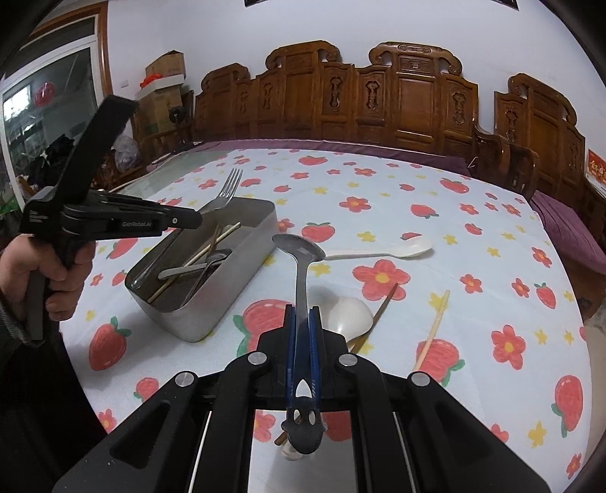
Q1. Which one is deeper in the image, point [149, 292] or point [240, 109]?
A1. point [240, 109]

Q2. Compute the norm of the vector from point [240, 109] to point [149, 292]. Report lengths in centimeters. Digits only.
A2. 164.9

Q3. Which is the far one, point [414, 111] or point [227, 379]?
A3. point [414, 111]

